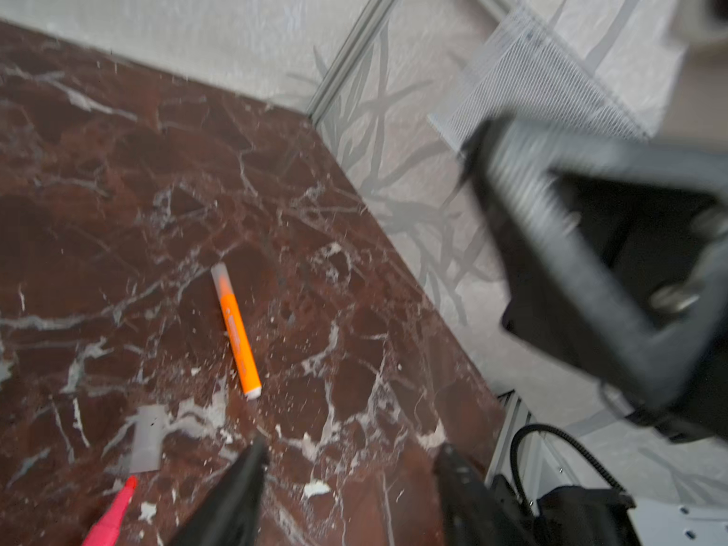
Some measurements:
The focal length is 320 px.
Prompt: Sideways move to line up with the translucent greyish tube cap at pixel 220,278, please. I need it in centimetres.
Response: Left by 13.0 centimetres.

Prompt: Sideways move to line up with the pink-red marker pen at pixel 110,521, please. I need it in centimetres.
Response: Left by 14.2 centimetres.

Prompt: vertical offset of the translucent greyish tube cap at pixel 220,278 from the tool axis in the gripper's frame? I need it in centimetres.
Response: Down by 5.7 centimetres.

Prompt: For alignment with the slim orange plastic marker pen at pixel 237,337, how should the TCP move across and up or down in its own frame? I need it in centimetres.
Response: Left by 10.4 centimetres / down by 9.2 centimetres.

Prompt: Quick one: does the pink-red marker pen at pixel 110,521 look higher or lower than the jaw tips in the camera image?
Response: Lower.

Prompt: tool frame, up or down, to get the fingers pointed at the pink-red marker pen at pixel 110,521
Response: Down.

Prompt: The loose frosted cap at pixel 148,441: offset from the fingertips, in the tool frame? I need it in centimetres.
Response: Left by 14.4 centimetres / down by 11.1 centimetres / forward by 9.6 centimetres.

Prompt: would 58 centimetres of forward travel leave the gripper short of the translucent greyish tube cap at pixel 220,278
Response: Nope.

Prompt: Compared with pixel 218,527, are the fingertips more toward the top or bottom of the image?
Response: Top.

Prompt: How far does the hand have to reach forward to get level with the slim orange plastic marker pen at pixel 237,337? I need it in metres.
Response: Approximately 0.187 metres.

